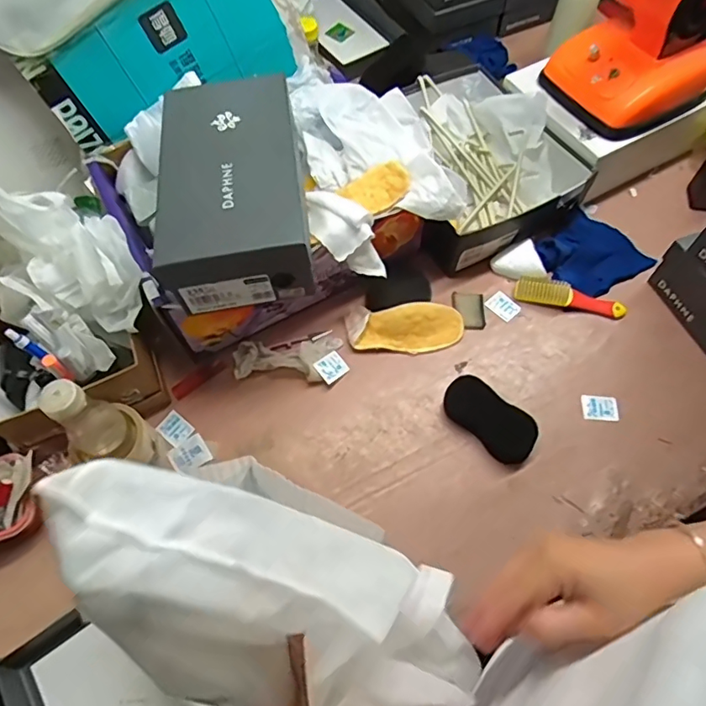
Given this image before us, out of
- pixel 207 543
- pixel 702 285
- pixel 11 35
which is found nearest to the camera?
pixel 207 543

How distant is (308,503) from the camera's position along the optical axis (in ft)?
1.69

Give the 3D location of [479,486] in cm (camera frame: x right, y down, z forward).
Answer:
(16.2, 17.0, 67.5)

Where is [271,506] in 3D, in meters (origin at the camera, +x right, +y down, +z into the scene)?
(-0.052, 0.098, 0.336)

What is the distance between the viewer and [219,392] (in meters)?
0.73

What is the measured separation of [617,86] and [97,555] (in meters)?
0.89

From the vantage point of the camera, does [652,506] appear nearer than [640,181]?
Yes

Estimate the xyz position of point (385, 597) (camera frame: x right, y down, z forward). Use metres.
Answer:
(0.020, 0.152, 0.327)

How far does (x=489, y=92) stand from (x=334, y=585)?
85.1 cm

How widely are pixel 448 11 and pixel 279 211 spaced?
0.68 metres

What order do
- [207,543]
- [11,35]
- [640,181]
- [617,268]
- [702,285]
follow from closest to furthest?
[207,543], [11,35], [702,285], [617,268], [640,181]

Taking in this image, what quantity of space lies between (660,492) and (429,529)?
0.950 feet

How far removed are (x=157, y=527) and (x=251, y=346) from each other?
0.48 meters

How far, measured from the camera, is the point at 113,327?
25.38 inches

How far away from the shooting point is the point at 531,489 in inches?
26.23

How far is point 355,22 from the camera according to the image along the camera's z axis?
1.10 meters

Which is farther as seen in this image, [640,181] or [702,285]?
[640,181]

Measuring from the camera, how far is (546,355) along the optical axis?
0.75m

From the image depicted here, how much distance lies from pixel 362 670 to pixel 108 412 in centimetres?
42.9

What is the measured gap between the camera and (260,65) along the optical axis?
0.78m

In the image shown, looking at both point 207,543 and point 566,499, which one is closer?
point 207,543

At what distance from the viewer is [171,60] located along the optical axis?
28.49 inches

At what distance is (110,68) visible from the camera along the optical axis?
2.279ft
